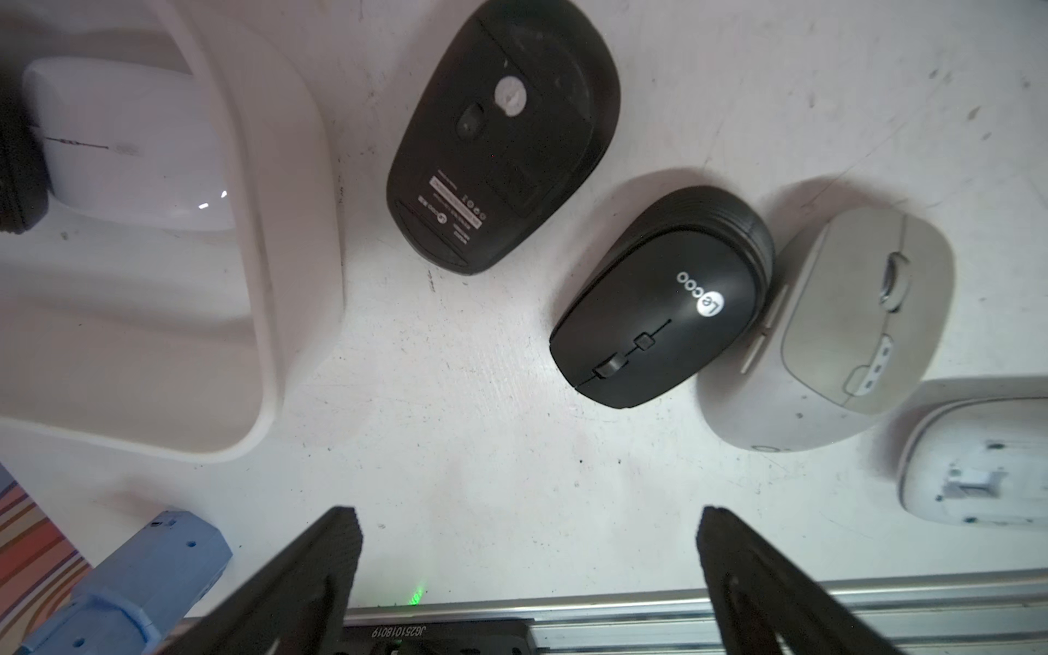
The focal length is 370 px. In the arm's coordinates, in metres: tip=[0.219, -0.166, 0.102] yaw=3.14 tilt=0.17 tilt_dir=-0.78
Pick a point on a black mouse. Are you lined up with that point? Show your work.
Black mouse: at (674, 292)
Where the gripper would land: (550, 361)
Error right in the image ≈ 0.047 m
Error up in the image ≈ 0.043 m
Image right, in the arm's axes = (cos(yaw), sin(yaw)) = (cos(3.14), sin(3.14)) = (-1.000, 0.002)
Image up, in the arm's axes = (-sin(yaw), cos(yaw)) = (-0.002, -1.000)
Move = error right * image right + error up * image up = 0.047 * (-1.000, 0.002) + 0.043 * (-0.002, -1.000) = (-0.047, -0.043) m
Goal = tip + move = (0.219, -0.166) + (-0.047, -0.043) = (0.172, -0.209) m
Length of the move = sqrt((-0.047)^2 + (-0.043)^2) = 0.064 m
Lined up (within 0.02 m)? 0.064 >= 0.02, so no
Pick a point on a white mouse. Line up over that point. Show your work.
White mouse: at (831, 360)
Where the gripper would land: (550, 361)
Error right in the image ≈ 0.101 m
Error up in the image ≈ 0.023 m
Image right, in the arm's axes = (cos(yaw), sin(yaw)) = (cos(3.14), sin(3.14)) = (-1.000, 0.002)
Image up, in the arm's axes = (-sin(yaw), cos(yaw)) = (-0.002, -1.000)
Move = error right * image right + error up * image up = 0.101 * (-1.000, 0.002) + 0.023 * (-0.002, -1.000) = (-0.101, -0.023) m
Goal = tip + move = (0.219, -0.166) + (-0.101, -0.023) = (0.118, -0.189) m
Length of the move = sqrt((-0.101)^2 + (-0.023)^2) = 0.104 m
Lined up to begin with (within 0.02 m)? 0.104 >= 0.02, so no
